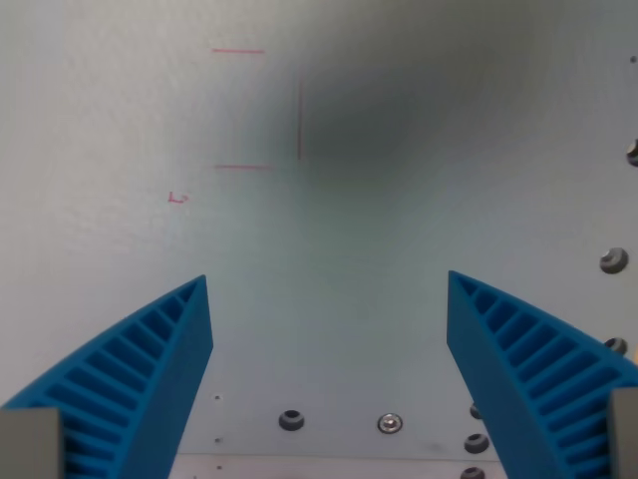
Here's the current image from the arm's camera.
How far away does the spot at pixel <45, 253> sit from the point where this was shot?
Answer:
approximately 0.38 metres
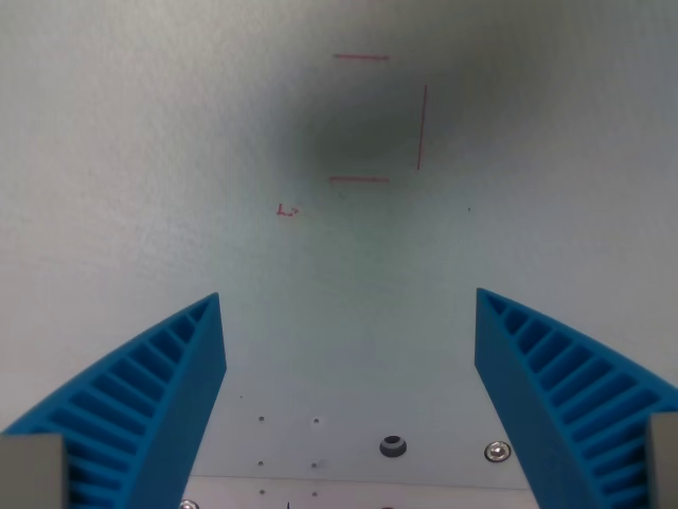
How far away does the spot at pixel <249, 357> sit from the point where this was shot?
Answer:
approximately 0.41 metres
